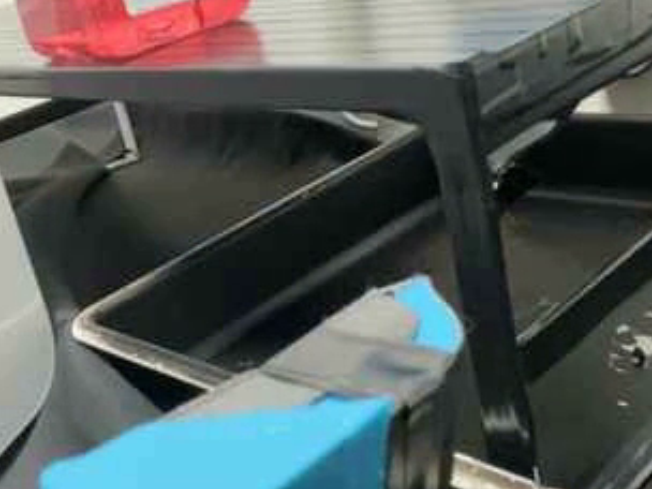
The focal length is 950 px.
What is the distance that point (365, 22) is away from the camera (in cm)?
30.2

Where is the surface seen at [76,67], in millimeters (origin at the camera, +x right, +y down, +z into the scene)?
(-92, -65, 346)

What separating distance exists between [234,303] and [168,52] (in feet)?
0.497

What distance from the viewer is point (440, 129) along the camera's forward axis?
23.0 centimetres

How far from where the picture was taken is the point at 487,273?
0.240 meters

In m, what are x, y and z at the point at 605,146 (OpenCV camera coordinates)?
(0.147, -0.052, 0.510)

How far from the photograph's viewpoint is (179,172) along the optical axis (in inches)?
28.42

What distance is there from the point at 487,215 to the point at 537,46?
1.74 inches

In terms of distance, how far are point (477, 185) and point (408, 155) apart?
30.3 cm

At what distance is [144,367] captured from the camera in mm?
363

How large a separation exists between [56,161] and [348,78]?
24.65 inches

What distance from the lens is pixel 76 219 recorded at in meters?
0.654

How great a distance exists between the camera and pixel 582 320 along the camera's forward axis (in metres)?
0.283

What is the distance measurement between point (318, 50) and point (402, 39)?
0.027m

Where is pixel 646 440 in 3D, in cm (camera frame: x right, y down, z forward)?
(10.3, 6.3, 31.9)

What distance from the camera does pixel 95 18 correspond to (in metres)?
0.340

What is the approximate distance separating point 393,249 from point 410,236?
0.050 ft

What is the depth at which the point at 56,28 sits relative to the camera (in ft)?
1.170
